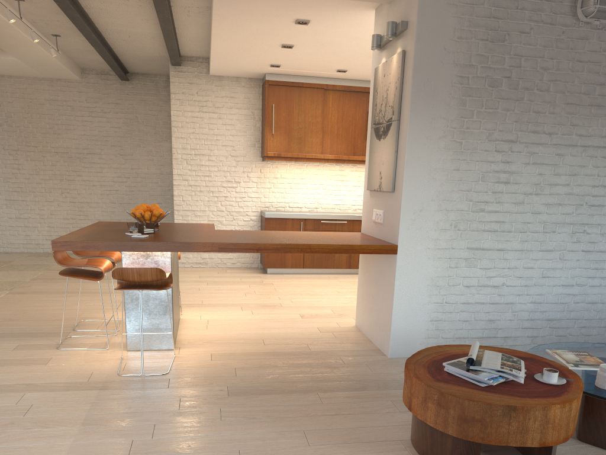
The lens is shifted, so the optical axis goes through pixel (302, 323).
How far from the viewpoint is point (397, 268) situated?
13.2 feet

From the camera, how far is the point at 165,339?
4.19 m

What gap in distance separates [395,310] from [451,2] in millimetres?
2209

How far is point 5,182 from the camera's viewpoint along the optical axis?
28.7 feet

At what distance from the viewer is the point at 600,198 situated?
419 cm

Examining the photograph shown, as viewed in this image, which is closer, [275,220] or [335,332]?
[335,332]

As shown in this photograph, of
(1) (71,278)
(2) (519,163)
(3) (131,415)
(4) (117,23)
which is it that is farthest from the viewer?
(1) (71,278)

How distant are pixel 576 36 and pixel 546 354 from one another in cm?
247

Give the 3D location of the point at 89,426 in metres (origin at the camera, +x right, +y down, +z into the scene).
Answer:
(-1.20, 0.57, 2.89)

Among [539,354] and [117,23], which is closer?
[539,354]

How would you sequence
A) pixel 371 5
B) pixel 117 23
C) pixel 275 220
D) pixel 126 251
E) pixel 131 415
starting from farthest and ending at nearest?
pixel 275 220 > pixel 117 23 > pixel 371 5 > pixel 126 251 > pixel 131 415

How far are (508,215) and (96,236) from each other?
3.17 metres

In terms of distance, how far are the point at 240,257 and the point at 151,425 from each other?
556 centimetres

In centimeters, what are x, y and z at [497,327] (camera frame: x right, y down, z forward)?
(163, 3, 433)

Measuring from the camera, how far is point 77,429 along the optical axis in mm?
2848

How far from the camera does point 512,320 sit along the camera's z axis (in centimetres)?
434

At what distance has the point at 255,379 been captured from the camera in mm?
3660

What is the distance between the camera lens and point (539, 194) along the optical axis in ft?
13.4

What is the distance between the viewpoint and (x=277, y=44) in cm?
569

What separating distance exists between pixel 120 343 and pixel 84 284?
2678mm

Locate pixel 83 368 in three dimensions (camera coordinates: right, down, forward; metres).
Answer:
(-1.60, 0.32, 3.76)

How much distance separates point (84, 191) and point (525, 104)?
753cm

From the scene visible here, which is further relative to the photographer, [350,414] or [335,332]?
[335,332]
